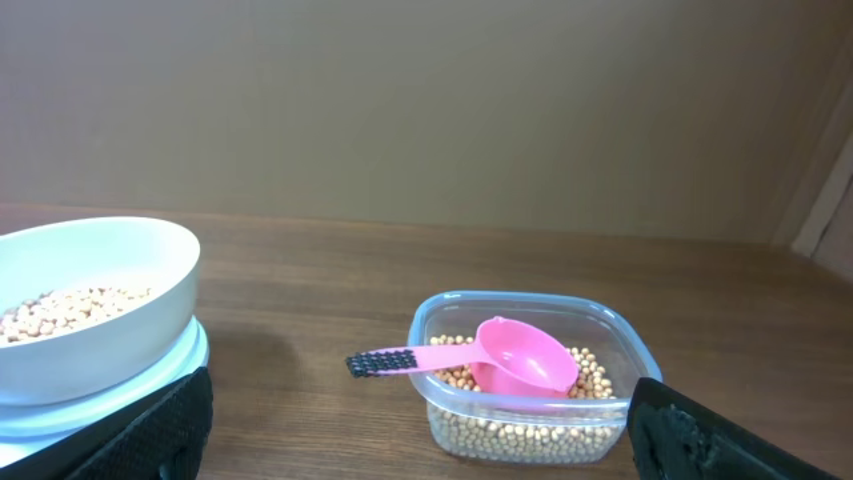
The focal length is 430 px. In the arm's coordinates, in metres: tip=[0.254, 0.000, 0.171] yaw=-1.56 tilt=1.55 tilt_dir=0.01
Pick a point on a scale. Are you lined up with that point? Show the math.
Scale: pixel (36, 426)
Where the gripper would land if lowered straight down: below the image
Offset right in the image ≈ -0.221 m
Offset up in the image ≈ 0.110 m
Image right, in the arm's axes = (cos(yaw), sin(yaw)) = (cos(-1.56), sin(-1.56)) = (0.011, -1.000)
Image up, in the arm's axes = (-sin(yaw), cos(yaw)) = (1.000, 0.011)
Move = offset right × image right + offset up × image up = -0.221 × (0.011, -1.000) + 0.110 × (1.000, 0.011) = (0.108, 0.222) m
New position = tip + move = (0.254, 0.000) + (0.108, 0.222) = (0.362, 0.222) m
Distance to move = √(0.108² + 0.222²) = 0.247 m
Lined up (within 0.02 m)? 0.247 ≥ 0.02, so no
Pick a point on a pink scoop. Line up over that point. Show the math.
Pink scoop: pixel (525, 359)
Where the gripper would land if lowered straight down: below the image
Offset right in the image ≈ 0.086 m
Offset up in the image ≈ 0.187 m
Image right, in the arm's axes = (cos(yaw), sin(yaw)) = (cos(-1.56), sin(-1.56)) = (0.011, -1.000)
Image up, in the arm's axes = (-sin(yaw), cos(yaw)) = (1.000, 0.011)
Move = offset right × image right + offset up × image up = 0.086 × (0.011, -1.000) + 0.187 × (1.000, 0.011) = (0.188, -0.084) m
New position = tip + move = (0.254, 0.000) + (0.188, -0.084) = (0.442, -0.084) m
Distance to move = √(0.188² + (-0.084)²) = 0.206 m
Lined up to begin with (within 0.02 m)? 0.206 ≥ 0.02, so no
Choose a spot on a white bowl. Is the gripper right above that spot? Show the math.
White bowl: pixel (113, 251)
Where the gripper would land if lowered straight down: below the image
Offset right in the image ≈ -0.254 m
Offset up in the image ≈ 0.250 m
Image right, in the arm's axes = (cos(yaw), sin(yaw)) = (cos(-1.56), sin(-1.56)) = (0.011, -1.000)
Image up, in the arm's axes = (-sin(yaw), cos(yaw)) = (1.000, 0.011)
Move = offset right × image right + offset up × image up = -0.254 × (0.011, -1.000) + 0.250 × (1.000, 0.011) = (0.247, 0.257) m
New position = tip + move = (0.254, 0.000) + (0.247, 0.257) = (0.501, 0.257) m
Distance to move = √(0.247² + 0.257²) = 0.356 m
Lined up (within 0.02 m)? 0.356 ≥ 0.02, so no
